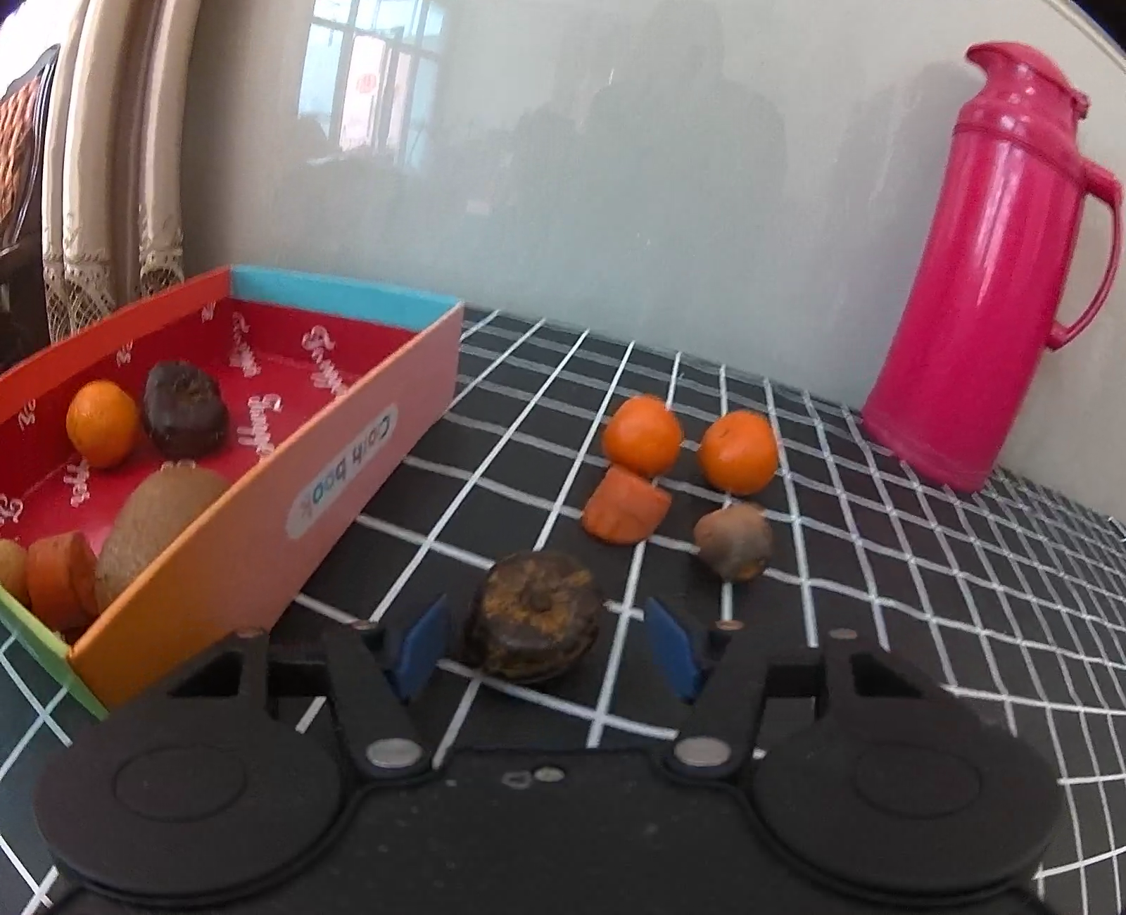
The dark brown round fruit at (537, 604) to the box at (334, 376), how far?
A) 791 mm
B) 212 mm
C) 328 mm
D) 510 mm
B
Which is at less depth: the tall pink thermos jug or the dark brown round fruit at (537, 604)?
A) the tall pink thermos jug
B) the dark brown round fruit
B
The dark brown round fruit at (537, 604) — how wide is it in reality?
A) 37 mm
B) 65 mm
A
